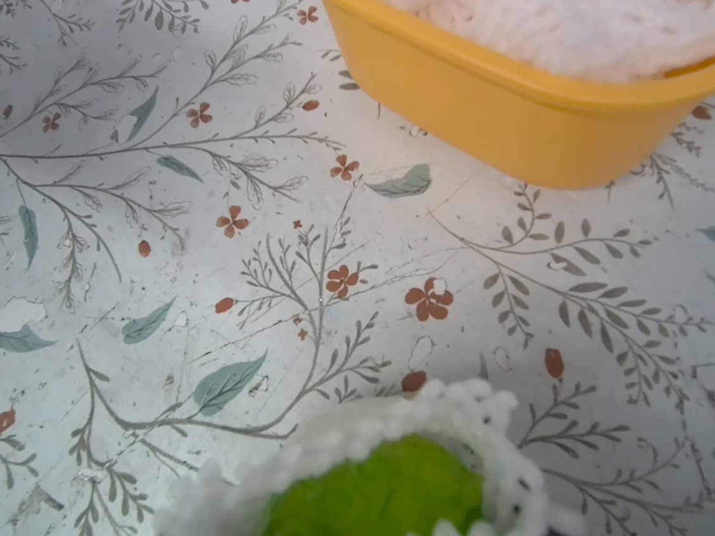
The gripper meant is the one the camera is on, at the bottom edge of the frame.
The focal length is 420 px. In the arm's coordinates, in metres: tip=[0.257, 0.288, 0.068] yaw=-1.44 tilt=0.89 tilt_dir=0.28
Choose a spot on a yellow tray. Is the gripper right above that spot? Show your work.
Yellow tray: at (552, 129)
Spot straight below the gripper: (399, 493)
Error right in the picture ≈ 0.054 m
Error up in the picture ≈ 0.095 m
Picture right, in the arm's axes = (cos(yaw), sin(yaw)) = (cos(-1.44), sin(-1.44)) = (0.130, -0.991)
Picture up, in the arm's axes = (-sin(yaw), cos(yaw)) = (0.991, 0.130)
Move = error right × picture right + error up × picture up = 0.054 × (0.130, -0.991) + 0.095 × (0.991, 0.130) = (0.101, -0.041) m
Goal = tip + move = (0.257, 0.288) + (0.101, -0.041) = (0.358, 0.247) m
Distance to move = √(0.101² + (-0.041)²) = 0.109 m
Lined up (within 0.02 m)? 0.109 ≥ 0.02, so no
